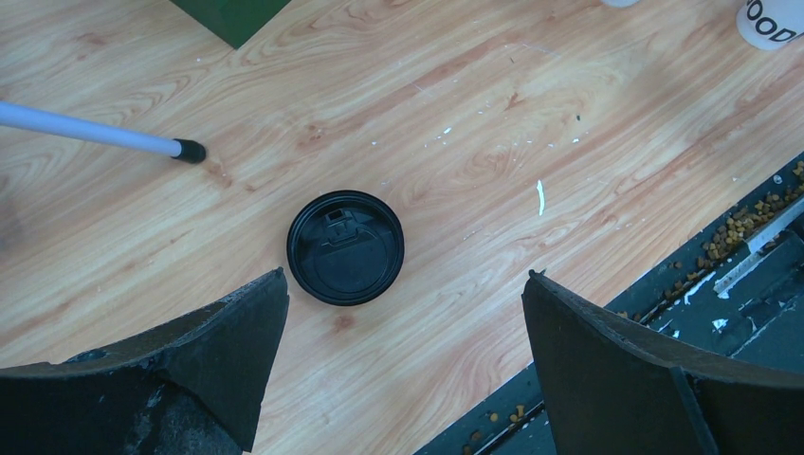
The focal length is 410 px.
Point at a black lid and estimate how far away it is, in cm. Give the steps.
Location: (344, 236)
Edges: (287, 248), (403, 248)
Apparent size = 403 - 287 = 116 px
Actual size: about 9.1 cm
Depth = focal length * actual size / apparent size = 410 * 9.1 / 116 = 32.2 cm
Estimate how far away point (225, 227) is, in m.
0.35
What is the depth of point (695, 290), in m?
0.37
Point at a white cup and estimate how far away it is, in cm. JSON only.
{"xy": [766, 24], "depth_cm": 41.9}
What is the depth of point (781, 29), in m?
0.41
